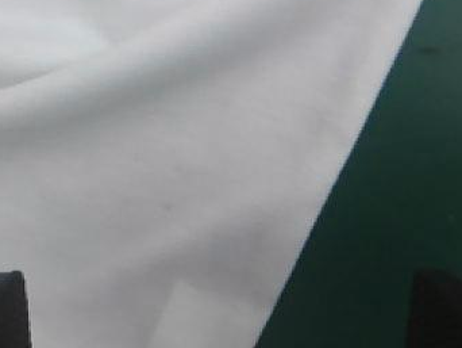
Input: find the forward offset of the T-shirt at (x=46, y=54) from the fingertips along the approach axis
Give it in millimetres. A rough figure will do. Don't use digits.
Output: fifty-four millimetres
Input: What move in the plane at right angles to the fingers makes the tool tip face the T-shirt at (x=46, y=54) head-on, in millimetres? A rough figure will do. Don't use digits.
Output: left: forty millimetres and up: thirty-seven millimetres
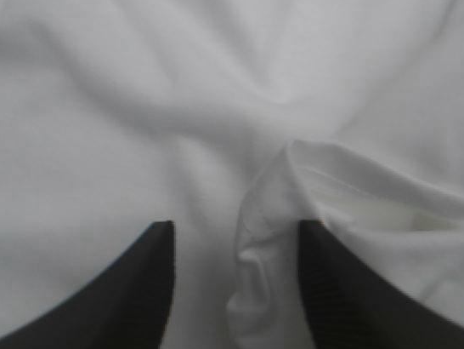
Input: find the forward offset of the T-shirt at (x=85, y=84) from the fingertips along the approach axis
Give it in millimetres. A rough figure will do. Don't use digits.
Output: ninety millimetres
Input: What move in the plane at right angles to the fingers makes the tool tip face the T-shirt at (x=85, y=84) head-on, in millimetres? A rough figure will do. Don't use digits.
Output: left: sixty-nine millimetres and up: twenty-eight millimetres
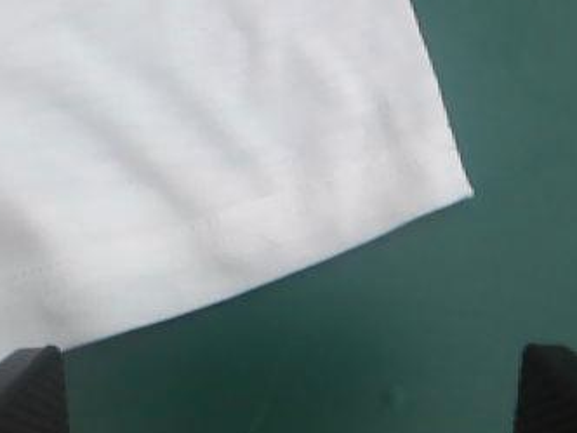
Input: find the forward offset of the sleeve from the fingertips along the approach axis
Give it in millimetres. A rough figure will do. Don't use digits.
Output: one hundred twenty-four millimetres
